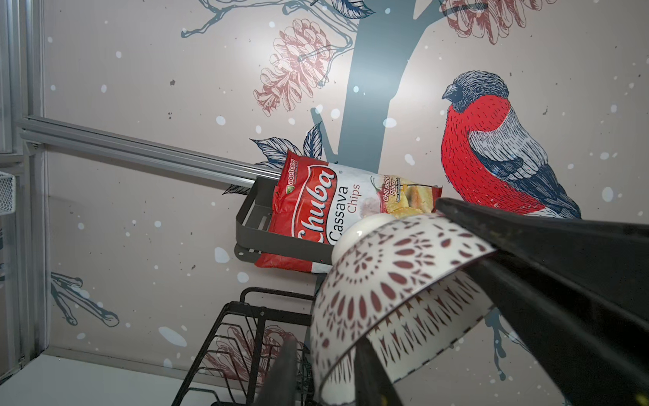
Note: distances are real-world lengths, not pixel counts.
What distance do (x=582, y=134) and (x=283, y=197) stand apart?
1.864 feet

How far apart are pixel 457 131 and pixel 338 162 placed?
23.3 cm

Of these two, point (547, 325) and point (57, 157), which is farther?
point (57, 157)

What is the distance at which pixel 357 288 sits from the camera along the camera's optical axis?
0.10 metres

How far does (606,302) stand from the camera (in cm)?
6.6

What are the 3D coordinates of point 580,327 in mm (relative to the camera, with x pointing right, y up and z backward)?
(69, -31, -71)

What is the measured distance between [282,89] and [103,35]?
311mm

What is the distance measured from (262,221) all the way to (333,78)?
27.3 cm

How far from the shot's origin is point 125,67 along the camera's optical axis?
452 millimetres

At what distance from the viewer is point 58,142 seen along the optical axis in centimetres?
43.8

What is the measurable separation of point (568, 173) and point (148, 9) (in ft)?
2.67

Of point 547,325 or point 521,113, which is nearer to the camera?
point 547,325

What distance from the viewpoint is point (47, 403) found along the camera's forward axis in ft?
1.45

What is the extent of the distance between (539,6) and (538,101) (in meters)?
0.15

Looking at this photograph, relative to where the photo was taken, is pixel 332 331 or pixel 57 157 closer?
pixel 332 331

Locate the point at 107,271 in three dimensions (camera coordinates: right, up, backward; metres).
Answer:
(-0.442, -0.130, -0.532)

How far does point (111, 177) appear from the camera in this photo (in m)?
0.49

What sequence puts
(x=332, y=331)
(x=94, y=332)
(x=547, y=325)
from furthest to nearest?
(x=94, y=332) → (x=332, y=331) → (x=547, y=325)

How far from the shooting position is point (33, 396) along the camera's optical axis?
447mm

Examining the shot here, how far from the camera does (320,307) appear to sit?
11.3 centimetres

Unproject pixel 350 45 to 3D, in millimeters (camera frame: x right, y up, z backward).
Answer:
(46, 264, -463)

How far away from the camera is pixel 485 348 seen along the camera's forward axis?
0.58 metres

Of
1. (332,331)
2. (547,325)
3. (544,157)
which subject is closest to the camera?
(547,325)
